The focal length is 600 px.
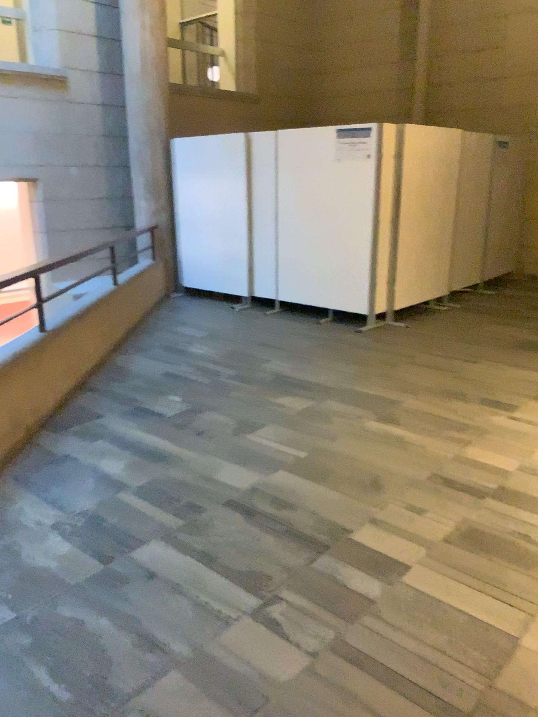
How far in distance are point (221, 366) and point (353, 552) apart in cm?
253

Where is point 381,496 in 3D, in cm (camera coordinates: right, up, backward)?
(53, -69, -283)

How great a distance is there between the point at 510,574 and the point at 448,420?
4.87ft

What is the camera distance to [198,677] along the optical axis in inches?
71.0

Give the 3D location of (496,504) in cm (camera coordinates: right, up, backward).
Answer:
(105, -71, -277)

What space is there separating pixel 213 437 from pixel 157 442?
1.06ft

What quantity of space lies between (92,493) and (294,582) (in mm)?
1161

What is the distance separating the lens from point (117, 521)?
8.66 feet

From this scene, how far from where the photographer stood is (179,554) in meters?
2.40

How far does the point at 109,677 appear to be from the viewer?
1.81 m

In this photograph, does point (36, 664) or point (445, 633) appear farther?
point (445, 633)

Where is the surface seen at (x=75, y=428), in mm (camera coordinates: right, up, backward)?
(-1163, -472, -3629)

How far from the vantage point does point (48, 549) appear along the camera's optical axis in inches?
96.7

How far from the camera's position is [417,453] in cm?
326

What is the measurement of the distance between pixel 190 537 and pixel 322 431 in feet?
4.16

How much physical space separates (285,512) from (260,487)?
257 mm

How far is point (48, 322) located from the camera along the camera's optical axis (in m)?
3.99

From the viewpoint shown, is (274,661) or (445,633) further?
(445,633)

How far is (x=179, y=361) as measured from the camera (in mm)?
4883

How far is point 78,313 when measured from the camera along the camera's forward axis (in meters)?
4.52
